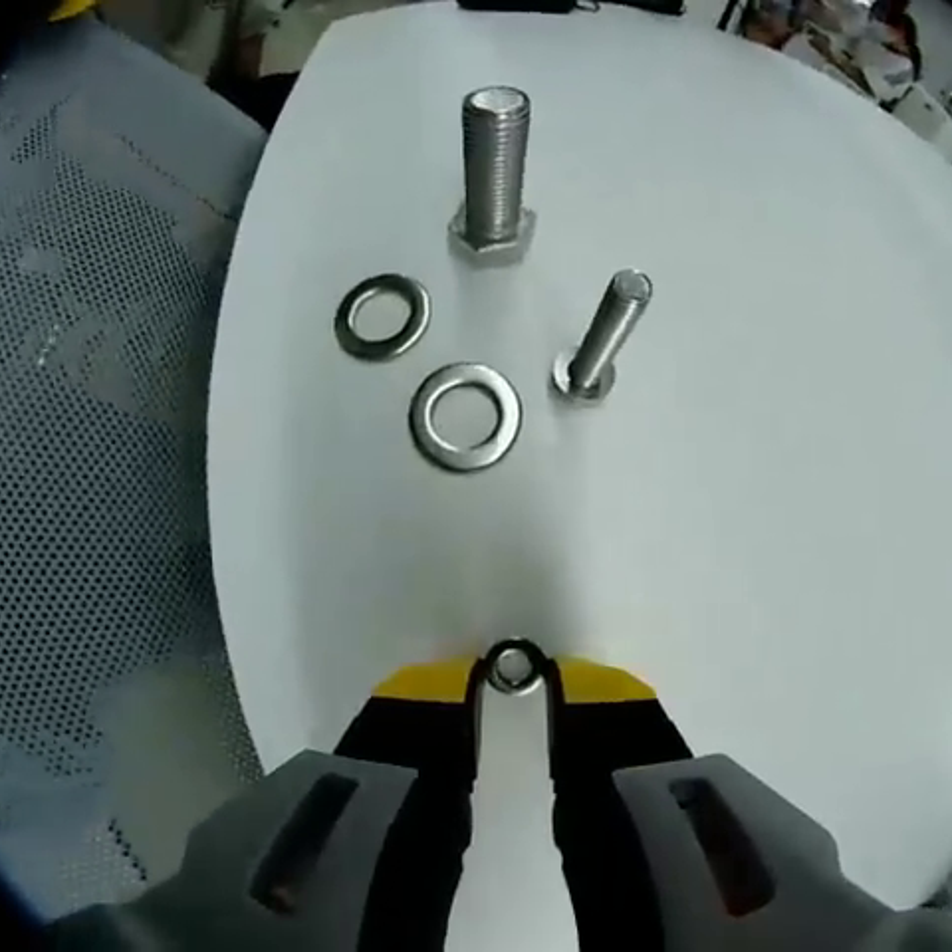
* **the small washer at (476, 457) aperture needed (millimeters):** 37
